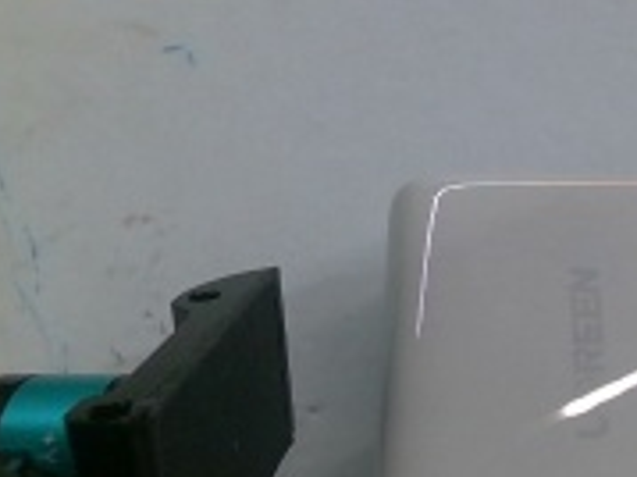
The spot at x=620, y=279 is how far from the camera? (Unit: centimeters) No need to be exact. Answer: 9 cm
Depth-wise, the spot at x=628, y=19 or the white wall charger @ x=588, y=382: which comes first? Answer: The white wall charger @ x=588, y=382
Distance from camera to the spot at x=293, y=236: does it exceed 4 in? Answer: Yes
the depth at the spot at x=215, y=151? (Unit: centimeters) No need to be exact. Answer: 14 cm
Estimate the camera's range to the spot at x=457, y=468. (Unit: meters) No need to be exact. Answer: 0.08 m
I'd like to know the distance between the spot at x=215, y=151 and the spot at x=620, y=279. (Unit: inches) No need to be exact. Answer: 3 in
